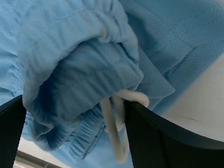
**Question:** How far sideways must you move the gripper to be aligned with the white drawstring seen at (117, 126), in centimetres?
**Answer:** Right by 2.9 centimeters.

